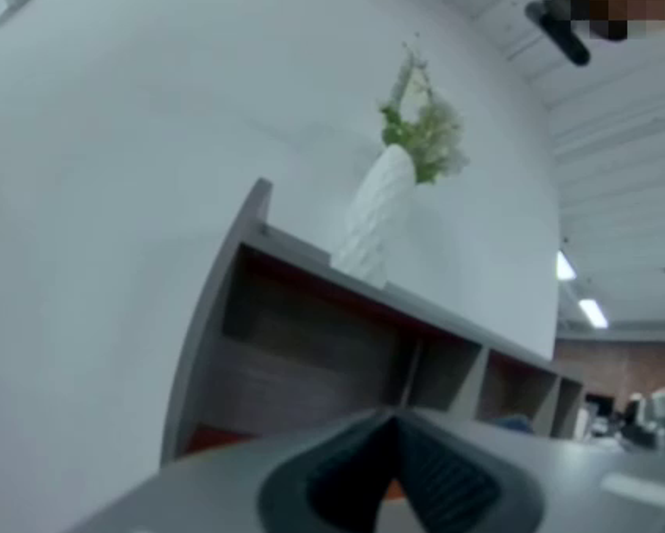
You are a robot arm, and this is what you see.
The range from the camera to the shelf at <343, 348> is 33.1 centimeters.
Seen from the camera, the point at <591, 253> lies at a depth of 173.9 centimeters.
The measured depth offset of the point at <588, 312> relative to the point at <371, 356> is 185.4 centimeters.
